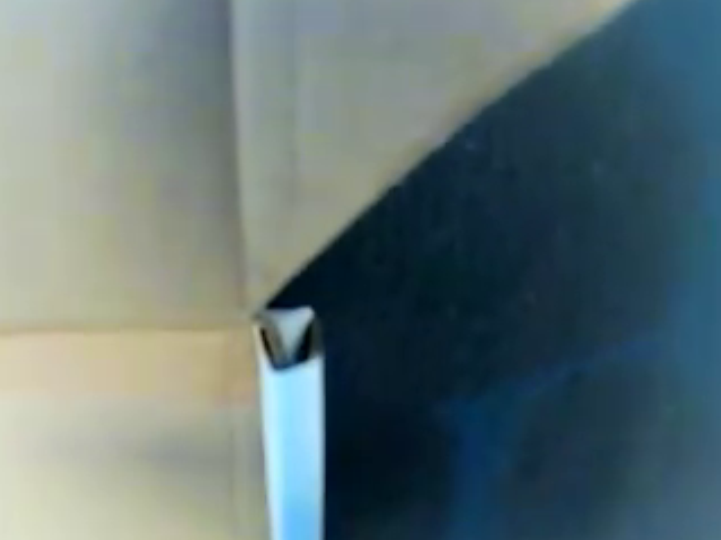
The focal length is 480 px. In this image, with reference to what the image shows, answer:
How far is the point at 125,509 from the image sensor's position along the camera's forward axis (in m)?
0.091

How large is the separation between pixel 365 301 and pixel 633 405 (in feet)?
0.219

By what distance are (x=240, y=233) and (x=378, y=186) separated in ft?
0.092

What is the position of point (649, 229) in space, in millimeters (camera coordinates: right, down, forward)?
(65, -13, 93)

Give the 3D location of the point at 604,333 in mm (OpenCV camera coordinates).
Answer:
(53, 10, 93)

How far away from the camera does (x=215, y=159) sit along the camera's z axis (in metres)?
0.088

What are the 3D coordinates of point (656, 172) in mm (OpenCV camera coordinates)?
(67, -27, 92)

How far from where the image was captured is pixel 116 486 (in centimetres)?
9.2

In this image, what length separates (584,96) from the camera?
0.299 ft

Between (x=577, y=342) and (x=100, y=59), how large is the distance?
11.7 cm

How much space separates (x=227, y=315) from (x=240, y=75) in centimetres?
4.9

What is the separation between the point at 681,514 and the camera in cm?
9.6

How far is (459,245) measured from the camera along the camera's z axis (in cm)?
9.1

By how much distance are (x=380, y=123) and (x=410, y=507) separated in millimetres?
79

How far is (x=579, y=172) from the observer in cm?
9.1

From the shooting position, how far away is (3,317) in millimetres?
90

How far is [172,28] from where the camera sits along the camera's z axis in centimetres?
8.5
